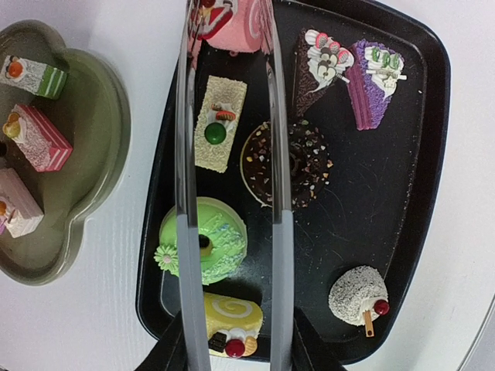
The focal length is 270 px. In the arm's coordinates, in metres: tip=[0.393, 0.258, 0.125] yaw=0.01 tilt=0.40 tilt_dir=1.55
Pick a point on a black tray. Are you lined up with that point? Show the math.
Black tray: at (370, 216)
Going straight down, the gripper lands at: (238, 251)
Offset right in the picture ≈ 0.119 m
Offset up in the picture ≈ 0.015 m
Picture right, in the arm's axes = (cos(yaw), sin(yaw)) = (cos(0.01), sin(0.01)) = (1.000, 0.010)
Picture up, in the arm's axes = (-sin(yaw), cos(yaw)) = (-0.010, 1.000)
Move = offset right · picture right + offset up · picture up = 0.119 · (1.000, 0.010) + 0.015 · (-0.010, 1.000) = (0.119, 0.016) m
Target = tip + move = (0.393, 0.258) + (0.119, 0.016) = (0.512, 0.274) m
Length of the move = √(0.119² + 0.016²) = 0.120 m
Lined up (within 0.02 m)? 0.120 ≥ 0.02, so no
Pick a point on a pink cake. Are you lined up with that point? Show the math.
Pink cake: at (42, 143)
Going straight down, the gripper lands at: (238, 251)
Offset right in the picture ≈ -0.159 m
Offset up in the picture ≈ 0.084 m
Picture right, in the arm's axes = (cos(yaw), sin(yaw)) = (cos(0.01), sin(0.01)) = (1.000, 0.010)
Picture up, in the arm's axes = (-sin(yaw), cos(yaw)) = (-0.010, 1.000)
Move = offset right · picture right + offset up · picture up = -0.159 · (1.000, 0.010) + 0.084 · (-0.010, 1.000) = (-0.160, 0.082) m
Target = tip + move = (0.393, 0.258) + (-0.160, 0.082) = (0.233, 0.340) m
Length of the move = √((-0.160)² + 0.082²) = 0.180 m
Lined up (within 0.02 m)? 0.180 ≥ 0.02, so no
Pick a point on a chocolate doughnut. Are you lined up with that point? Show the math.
Chocolate doughnut: at (310, 162)
Going straight down, the gripper lands at: (238, 251)
Offset right in the picture ≈ 0.051 m
Offset up in the picture ≈ 0.062 m
Picture right, in the arm's axes = (cos(yaw), sin(yaw)) = (cos(0.01), sin(0.01)) = (1.000, 0.010)
Picture up, in the arm's axes = (-sin(yaw), cos(yaw)) = (-0.010, 1.000)
Move = offset right · picture right + offset up · picture up = 0.051 · (1.000, 0.010) + 0.062 · (-0.010, 1.000) = (0.050, 0.063) m
Target = tip + move = (0.393, 0.258) + (0.050, 0.063) = (0.443, 0.321) m
Length of the move = √(0.050² + 0.063²) = 0.080 m
Lined up (within 0.02 m)? 0.080 ≥ 0.02, so no
